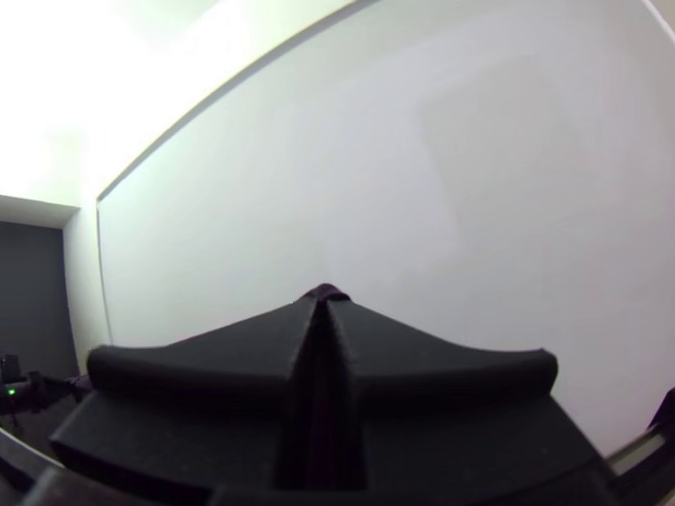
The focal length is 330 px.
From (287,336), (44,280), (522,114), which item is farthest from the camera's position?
(44,280)

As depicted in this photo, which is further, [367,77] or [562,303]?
[367,77]

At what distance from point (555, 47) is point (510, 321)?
498 millimetres

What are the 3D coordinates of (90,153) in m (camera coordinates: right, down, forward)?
(-1.068, -0.399, 1.102)

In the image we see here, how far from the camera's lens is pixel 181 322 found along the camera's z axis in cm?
79.7

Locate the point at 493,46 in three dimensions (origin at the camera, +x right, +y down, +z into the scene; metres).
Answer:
(0.296, -0.372, 0.479)

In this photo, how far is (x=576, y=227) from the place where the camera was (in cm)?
43.6

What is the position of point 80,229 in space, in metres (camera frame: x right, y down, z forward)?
(-1.105, -0.069, 1.127)

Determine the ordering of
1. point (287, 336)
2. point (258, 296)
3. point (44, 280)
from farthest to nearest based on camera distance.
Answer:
point (44, 280) → point (258, 296) → point (287, 336)

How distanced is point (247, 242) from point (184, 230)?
222 mm

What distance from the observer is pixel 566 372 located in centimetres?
43.7

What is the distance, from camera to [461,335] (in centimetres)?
51.6

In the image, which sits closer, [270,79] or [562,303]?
[562,303]

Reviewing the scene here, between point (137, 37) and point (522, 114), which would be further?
point (137, 37)

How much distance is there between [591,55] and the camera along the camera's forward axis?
15.66 inches

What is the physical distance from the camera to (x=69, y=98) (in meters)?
0.954

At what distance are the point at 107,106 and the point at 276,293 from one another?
1148 mm

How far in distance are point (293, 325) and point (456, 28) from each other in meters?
0.666

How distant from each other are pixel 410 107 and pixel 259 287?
18.40 inches

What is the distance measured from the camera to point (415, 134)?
21.61 inches

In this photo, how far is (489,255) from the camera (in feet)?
1.637

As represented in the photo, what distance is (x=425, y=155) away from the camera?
1.779ft

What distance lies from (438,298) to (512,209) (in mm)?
189
